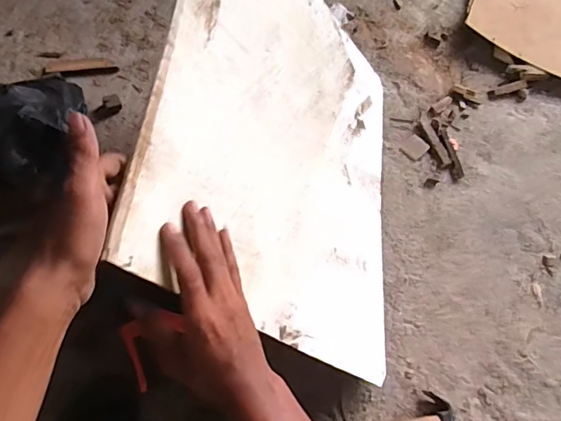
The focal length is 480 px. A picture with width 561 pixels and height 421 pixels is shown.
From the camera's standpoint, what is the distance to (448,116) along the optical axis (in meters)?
1.023

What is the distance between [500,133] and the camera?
1.026 m

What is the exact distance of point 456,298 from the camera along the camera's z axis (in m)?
0.880

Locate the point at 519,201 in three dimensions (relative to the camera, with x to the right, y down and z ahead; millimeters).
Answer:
(462, -20, 971)

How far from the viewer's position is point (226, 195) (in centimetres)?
50.4

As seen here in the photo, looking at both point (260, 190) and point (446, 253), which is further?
point (446, 253)

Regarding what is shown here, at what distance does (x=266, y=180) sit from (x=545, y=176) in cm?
69.5

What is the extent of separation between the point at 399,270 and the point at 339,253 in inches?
8.36

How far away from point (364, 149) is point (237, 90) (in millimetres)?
371

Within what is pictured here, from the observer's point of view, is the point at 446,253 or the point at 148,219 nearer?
the point at 148,219

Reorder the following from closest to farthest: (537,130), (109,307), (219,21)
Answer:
(219,21) → (109,307) → (537,130)

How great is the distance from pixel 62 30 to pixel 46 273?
2.641 ft

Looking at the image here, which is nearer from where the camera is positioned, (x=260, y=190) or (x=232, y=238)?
(x=232, y=238)

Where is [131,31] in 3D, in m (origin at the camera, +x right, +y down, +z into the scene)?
(-0.311, -0.374, 0.960)

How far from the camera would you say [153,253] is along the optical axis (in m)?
0.402

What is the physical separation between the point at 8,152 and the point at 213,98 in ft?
1.300

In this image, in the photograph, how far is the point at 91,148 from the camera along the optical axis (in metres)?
0.338

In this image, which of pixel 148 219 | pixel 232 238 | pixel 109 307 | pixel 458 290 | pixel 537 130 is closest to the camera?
pixel 148 219

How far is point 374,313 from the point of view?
0.801 m

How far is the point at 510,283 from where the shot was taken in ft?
2.980

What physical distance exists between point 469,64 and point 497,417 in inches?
28.10

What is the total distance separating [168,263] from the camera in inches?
16.21

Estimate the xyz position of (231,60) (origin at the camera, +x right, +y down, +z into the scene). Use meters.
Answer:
(-0.058, -0.181, 0.562)
